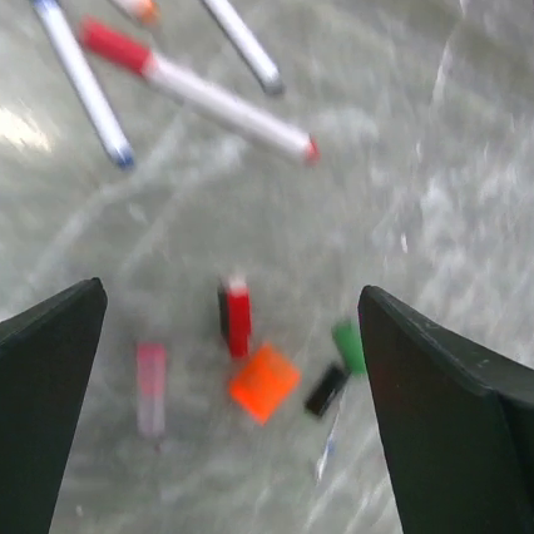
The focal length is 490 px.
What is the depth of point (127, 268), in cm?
22.4
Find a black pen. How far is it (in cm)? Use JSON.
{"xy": [240, 31], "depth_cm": 23.3}
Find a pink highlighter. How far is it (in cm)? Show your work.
Position in the image: (149, 352)
Opposite edges: (151, 342), (151, 436)
Size in the image = 436 − 342 = 94 px
Physical size ≈ 4.6 cm
Distance = focal length × physical size / size in the image = 490 × 4.6 / 94 = 24.0 cm
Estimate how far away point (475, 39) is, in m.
0.307
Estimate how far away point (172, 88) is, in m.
0.226
